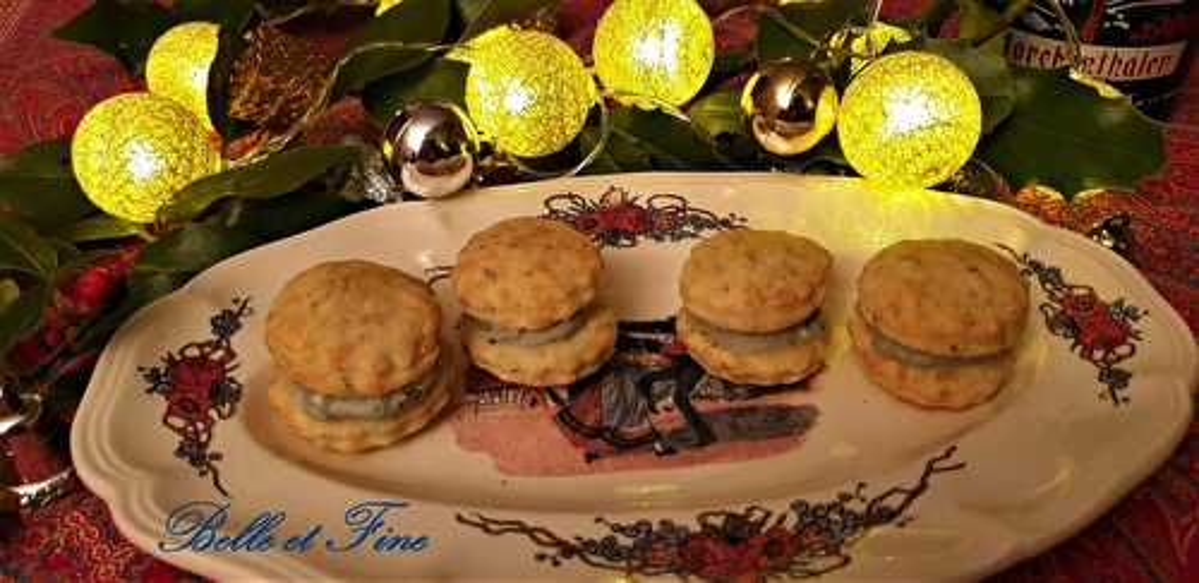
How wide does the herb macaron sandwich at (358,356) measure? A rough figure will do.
0.05 m.

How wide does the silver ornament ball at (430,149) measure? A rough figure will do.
0.03 m.

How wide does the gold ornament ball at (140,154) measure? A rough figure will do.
0.05 m.

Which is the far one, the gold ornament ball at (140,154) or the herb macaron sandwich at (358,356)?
The gold ornament ball.

